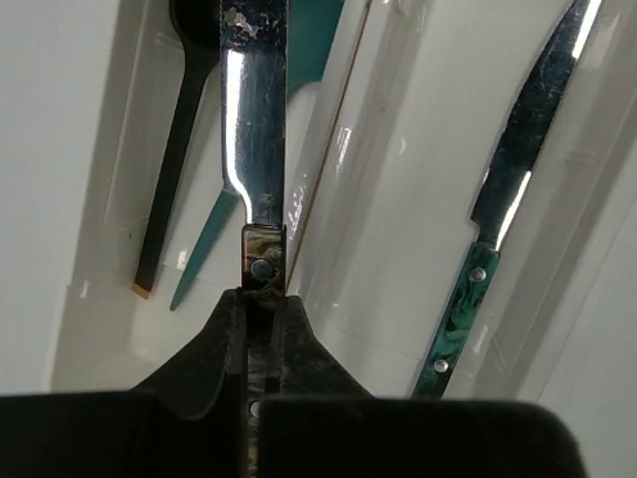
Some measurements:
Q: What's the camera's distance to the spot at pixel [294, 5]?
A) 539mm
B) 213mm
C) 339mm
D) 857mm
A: B)
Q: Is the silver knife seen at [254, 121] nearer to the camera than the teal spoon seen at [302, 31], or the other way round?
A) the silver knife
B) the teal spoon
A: A)
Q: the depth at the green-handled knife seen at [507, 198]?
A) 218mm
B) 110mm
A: A)
